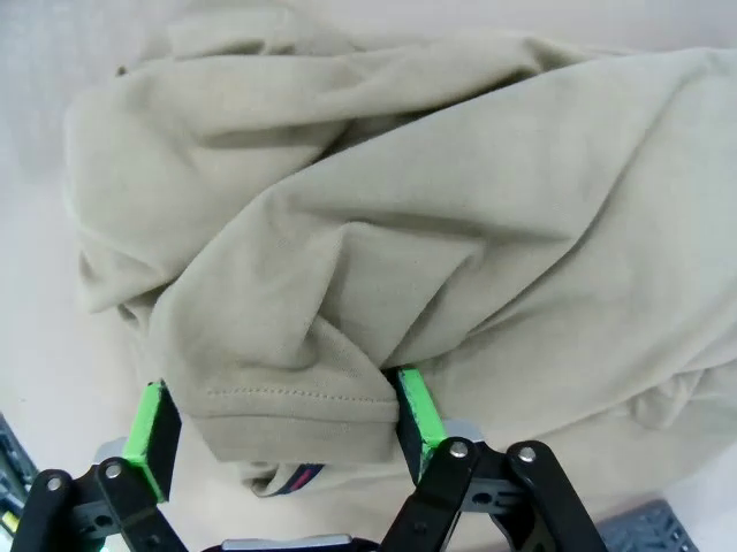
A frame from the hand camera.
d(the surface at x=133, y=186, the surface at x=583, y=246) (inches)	6.1
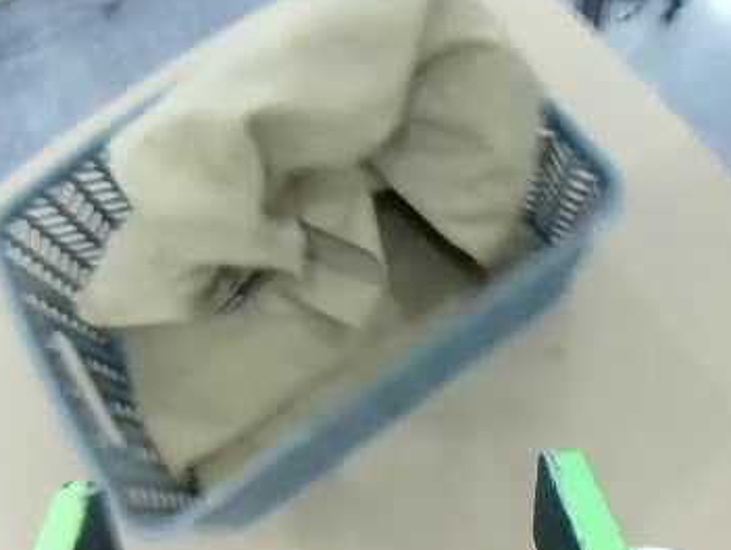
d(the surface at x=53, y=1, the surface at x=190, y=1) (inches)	16.7
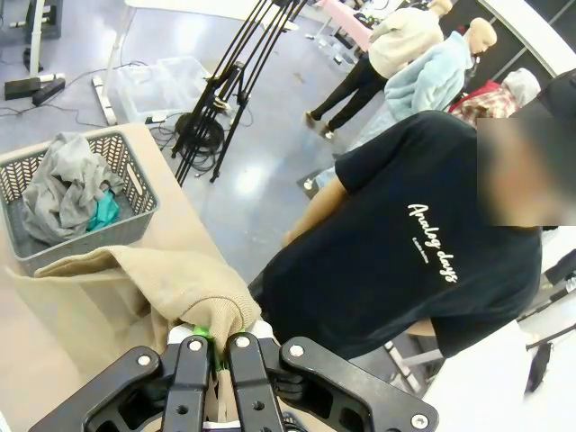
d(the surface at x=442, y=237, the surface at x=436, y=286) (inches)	3.0
